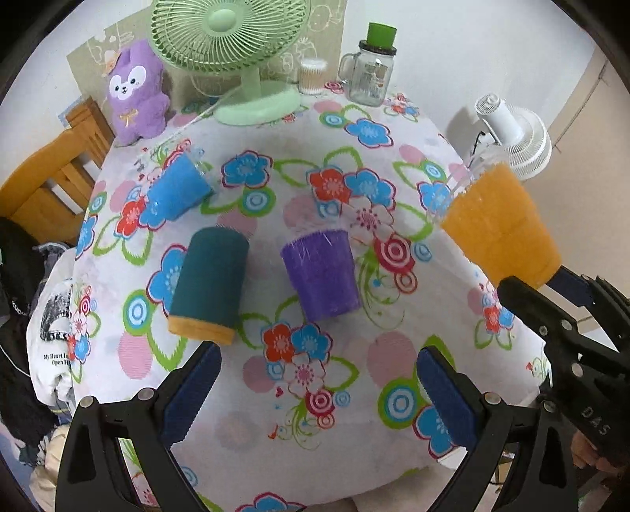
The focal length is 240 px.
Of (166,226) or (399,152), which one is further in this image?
(399,152)

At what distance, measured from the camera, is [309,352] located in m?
0.232

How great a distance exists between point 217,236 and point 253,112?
283 millimetres

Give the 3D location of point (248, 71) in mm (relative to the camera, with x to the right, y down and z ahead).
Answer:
(-120, -355, 300)

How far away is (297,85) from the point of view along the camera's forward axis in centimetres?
41.7

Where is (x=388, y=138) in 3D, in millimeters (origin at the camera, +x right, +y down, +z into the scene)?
(125, -237, 362)

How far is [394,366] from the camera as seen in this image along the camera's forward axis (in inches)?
9.09

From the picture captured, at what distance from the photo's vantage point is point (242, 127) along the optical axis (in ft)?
1.157

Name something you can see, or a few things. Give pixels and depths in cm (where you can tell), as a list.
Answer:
- purple cup (321,276): 20.0 cm
- dark green cup (209,284): 19.8 cm
- blue cup (177,193): 24.1 cm
- green fan (232,47)
- flowered tablecloth (315,453): 19.3 cm

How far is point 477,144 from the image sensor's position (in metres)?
0.539

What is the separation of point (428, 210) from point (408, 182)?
0.174 ft

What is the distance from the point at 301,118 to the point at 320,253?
1.026ft

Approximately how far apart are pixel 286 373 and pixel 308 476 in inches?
4.61

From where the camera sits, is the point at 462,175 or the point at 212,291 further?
the point at 462,175

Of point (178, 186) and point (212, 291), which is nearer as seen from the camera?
point (212, 291)

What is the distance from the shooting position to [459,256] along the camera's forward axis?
284 millimetres

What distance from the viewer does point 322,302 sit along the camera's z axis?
0.200m

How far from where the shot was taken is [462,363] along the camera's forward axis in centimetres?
23.4
